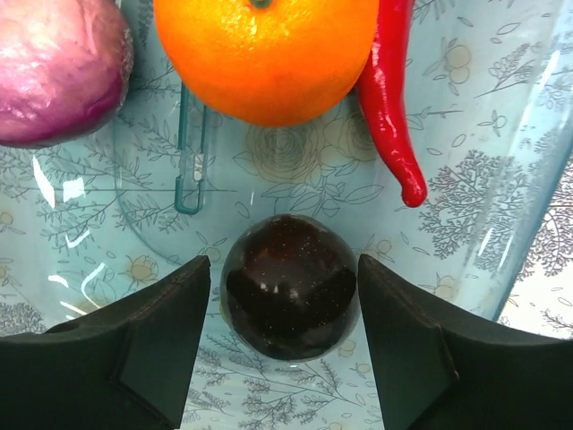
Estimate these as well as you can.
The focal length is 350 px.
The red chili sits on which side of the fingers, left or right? right
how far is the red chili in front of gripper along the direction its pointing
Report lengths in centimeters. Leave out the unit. 5.1
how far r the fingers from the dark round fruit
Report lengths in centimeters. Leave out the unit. 2.3
